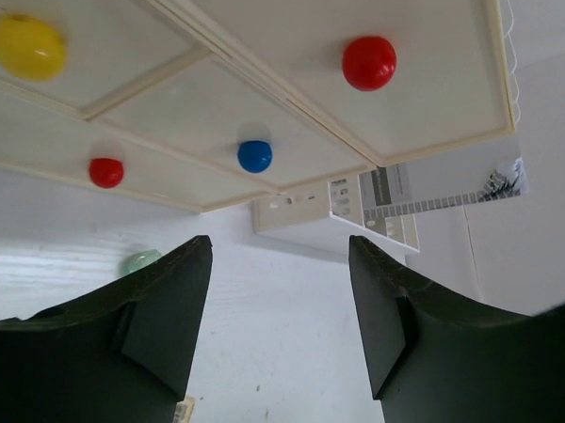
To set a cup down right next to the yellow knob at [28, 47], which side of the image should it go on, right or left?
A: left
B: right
A
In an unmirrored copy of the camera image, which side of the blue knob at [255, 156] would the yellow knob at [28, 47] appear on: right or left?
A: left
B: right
A
